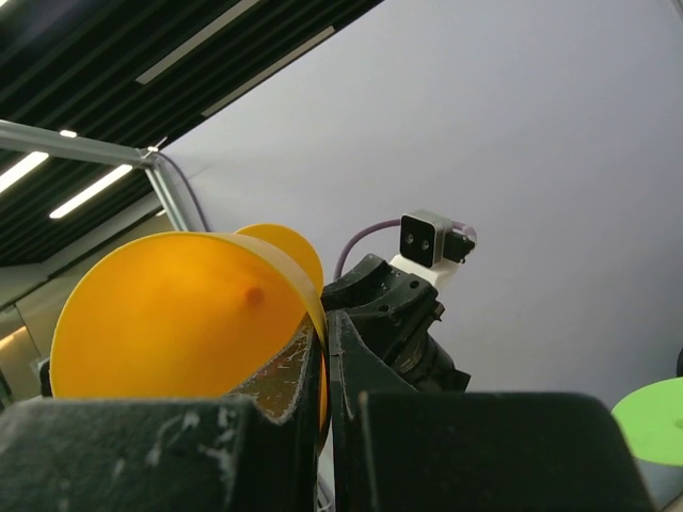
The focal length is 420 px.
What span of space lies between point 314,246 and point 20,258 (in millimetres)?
4648

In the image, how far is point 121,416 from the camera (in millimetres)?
33

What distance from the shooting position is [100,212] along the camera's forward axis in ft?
13.551

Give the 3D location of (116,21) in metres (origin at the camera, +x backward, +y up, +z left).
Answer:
(-2.009, 1.156, 1.092)

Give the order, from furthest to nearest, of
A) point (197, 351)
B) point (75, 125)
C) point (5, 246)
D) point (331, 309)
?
1. point (5, 246)
2. point (75, 125)
3. point (331, 309)
4. point (197, 351)

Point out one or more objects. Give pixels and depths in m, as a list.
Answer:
- bowl (172,321): 0.178 m

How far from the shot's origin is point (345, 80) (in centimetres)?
83.5

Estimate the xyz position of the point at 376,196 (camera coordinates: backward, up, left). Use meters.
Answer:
(-0.844, 0.126, -0.070)

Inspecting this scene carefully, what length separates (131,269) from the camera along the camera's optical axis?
0.525 ft

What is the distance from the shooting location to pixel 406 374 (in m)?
0.344

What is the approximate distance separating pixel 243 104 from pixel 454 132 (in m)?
0.447

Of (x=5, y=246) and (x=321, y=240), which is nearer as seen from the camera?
(x=321, y=240)

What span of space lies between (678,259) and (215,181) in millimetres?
913

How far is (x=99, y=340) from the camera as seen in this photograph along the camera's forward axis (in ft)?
0.519

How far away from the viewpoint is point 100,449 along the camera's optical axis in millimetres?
31

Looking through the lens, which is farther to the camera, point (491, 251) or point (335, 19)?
point (335, 19)

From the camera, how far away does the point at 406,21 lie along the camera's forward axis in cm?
79.4

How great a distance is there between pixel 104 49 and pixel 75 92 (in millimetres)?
383
